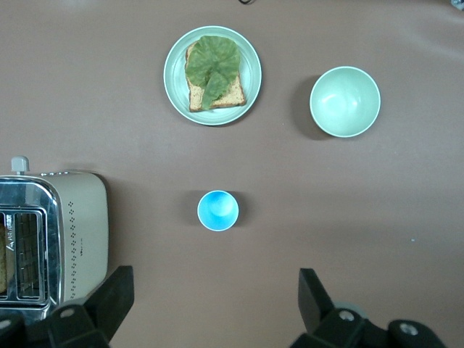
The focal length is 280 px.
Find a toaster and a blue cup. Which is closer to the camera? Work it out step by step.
Toaster: pixel (54, 238), depth ≈ 43.3 cm
Blue cup: pixel (217, 211), depth ≈ 59.1 cm
Compare the depths: 43.3 < 59.1
Closer: toaster
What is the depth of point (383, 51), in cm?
57.8
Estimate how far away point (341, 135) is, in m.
0.545
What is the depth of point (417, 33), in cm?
57.4
